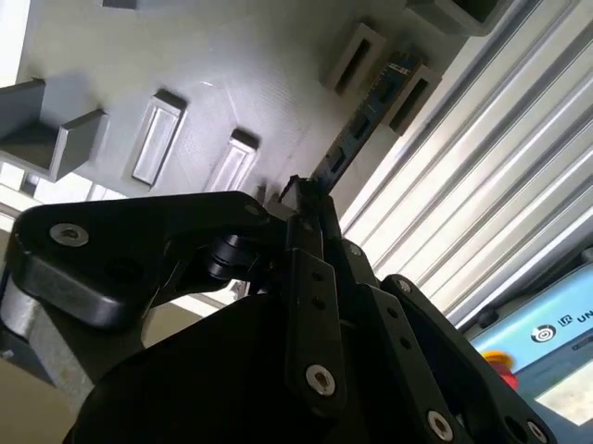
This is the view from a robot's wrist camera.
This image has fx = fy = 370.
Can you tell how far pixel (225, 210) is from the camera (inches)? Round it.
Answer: About 4 inches.
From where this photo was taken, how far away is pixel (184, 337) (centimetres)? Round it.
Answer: About 7 centimetres.
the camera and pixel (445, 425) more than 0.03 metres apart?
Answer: Yes.
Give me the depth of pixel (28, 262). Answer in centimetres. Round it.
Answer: About 6 centimetres.
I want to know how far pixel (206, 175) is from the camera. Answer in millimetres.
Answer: About 232 millimetres.
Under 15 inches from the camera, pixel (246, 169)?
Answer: Yes.
